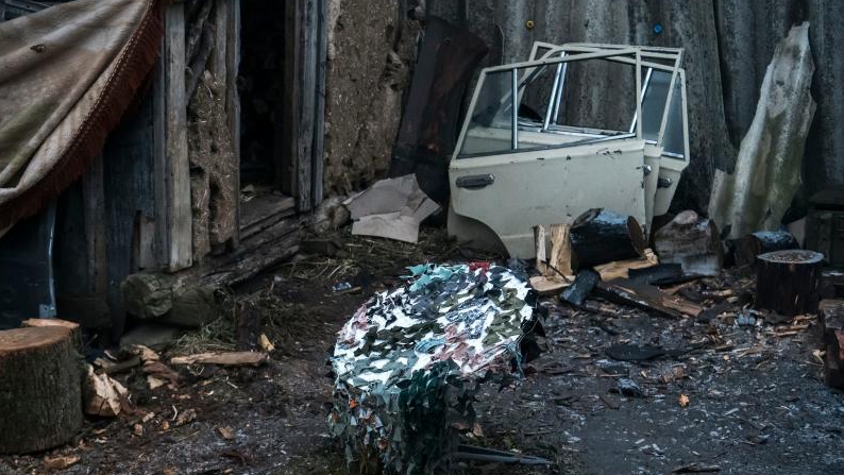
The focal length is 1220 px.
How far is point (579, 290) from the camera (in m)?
8.684
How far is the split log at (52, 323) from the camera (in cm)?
659.8
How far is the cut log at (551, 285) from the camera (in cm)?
876.6
